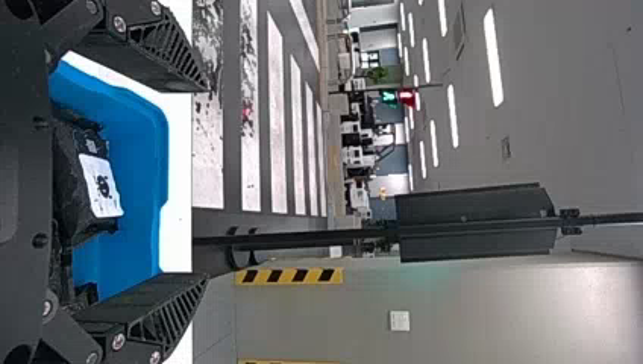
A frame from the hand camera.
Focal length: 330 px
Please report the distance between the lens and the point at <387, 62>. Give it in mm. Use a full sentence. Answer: The estimated depth of the point at <387, 62> from the camera is 7877 millimetres.
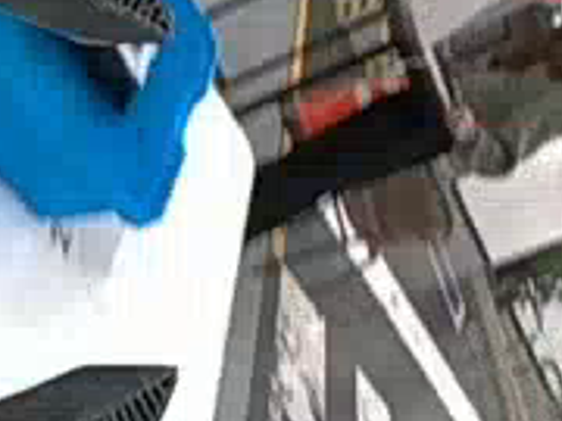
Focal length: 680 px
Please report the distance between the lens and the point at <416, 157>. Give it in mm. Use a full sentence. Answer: The estimated depth of the point at <416, 157> from the camera is 2024 millimetres.
